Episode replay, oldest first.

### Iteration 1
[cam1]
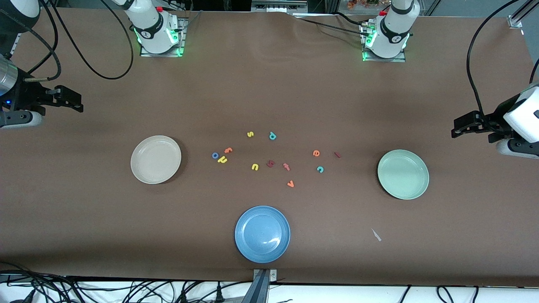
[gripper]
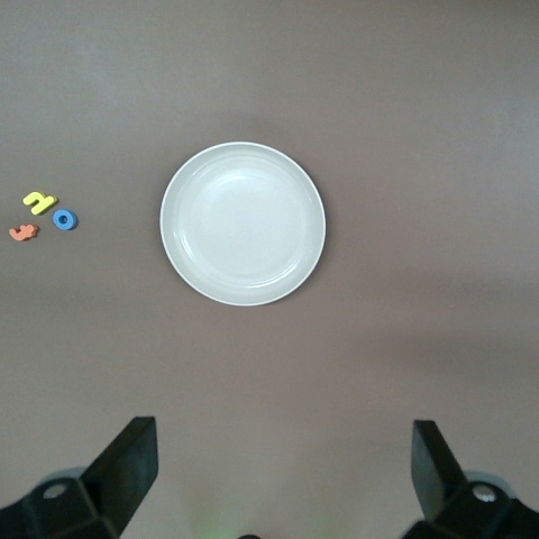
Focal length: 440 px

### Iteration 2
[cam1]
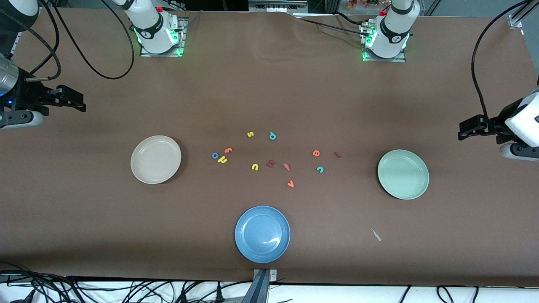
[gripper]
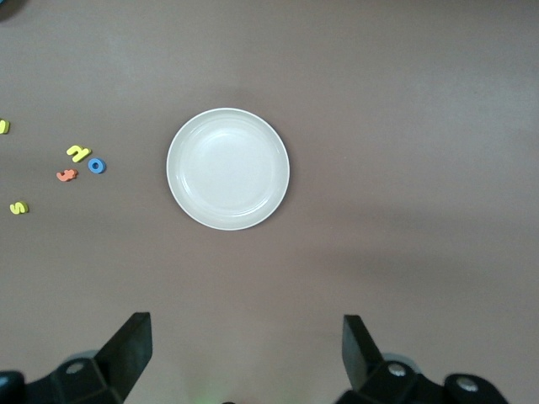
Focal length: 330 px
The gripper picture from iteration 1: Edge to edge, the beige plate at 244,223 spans 8 in.
